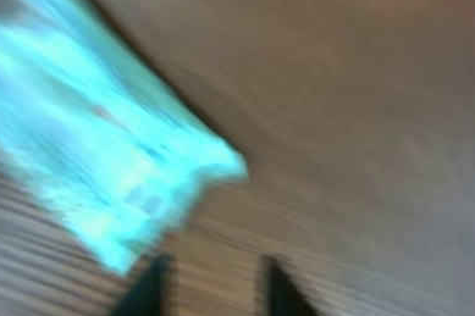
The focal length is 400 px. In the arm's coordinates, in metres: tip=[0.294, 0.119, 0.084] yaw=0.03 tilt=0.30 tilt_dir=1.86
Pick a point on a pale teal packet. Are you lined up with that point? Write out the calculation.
Pale teal packet: at (29, 75)
Going straight down, the gripper lands at: (231, 172)
Gap right in the picture ~ -0.091 m
Gap up in the picture ~ 0.046 m
Picture right, in the arm's axes = (cos(yaw), sin(yaw)) = (cos(0.03), sin(0.03)) = (1.000, 0.030)
Picture up, in the arm's axes = (-sin(yaw), cos(yaw)) = (-0.030, 1.000)
Move = gap right * picture right + gap up * picture up = -0.091 * (1.000, 0.030) + 0.046 * (-0.030, 1.000) = (-0.092, 0.043) m
Goal = tip + move = (0.294, 0.119) + (-0.092, 0.043) = (0.202, 0.162) m
Distance to move = sqrt((-0.092)**2 + 0.043**2) = 0.102 m
Lined up (within 0.02 m)? 0.102 >= 0.02, so no
